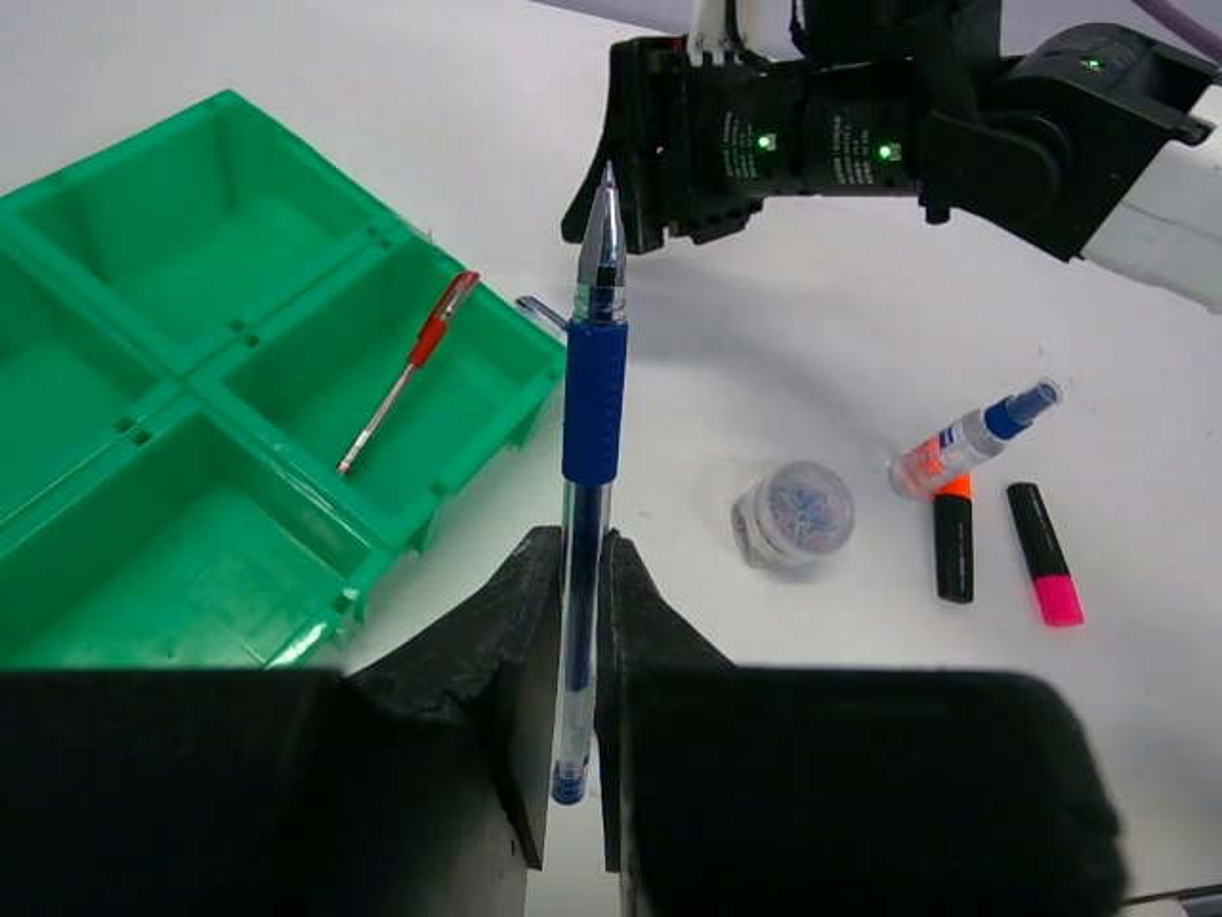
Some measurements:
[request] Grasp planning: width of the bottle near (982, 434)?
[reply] 2.9 cm
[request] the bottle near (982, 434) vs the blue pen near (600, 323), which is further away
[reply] the bottle
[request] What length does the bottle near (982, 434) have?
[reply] 12.5 cm
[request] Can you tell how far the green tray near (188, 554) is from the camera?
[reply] 36.9 cm
